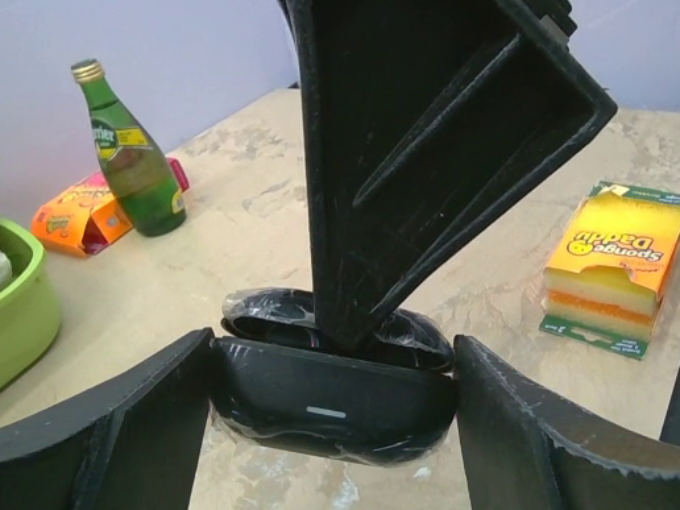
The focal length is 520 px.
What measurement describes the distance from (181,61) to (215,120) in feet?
0.347

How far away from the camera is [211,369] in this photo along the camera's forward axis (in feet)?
0.459

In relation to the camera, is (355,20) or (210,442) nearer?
(355,20)

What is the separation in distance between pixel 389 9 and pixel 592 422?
0.272 feet

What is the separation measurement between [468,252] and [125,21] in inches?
21.82

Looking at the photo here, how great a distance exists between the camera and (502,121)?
105 millimetres

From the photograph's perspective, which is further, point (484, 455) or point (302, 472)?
point (302, 472)

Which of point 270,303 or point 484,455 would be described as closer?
point 484,455

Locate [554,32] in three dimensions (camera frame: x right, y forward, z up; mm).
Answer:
(50, 119, 52)

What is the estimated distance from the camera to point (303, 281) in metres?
0.464

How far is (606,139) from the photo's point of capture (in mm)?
552

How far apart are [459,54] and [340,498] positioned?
0.863ft

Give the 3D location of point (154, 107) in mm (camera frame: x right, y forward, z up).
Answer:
(-267, 754, 213)

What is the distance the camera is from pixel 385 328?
5.17 inches

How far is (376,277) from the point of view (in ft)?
0.395

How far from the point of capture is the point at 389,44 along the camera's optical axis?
0.100m

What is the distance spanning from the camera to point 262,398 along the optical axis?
126 millimetres

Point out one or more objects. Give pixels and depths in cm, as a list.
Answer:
- black charging case (327, 407): 12.5 cm
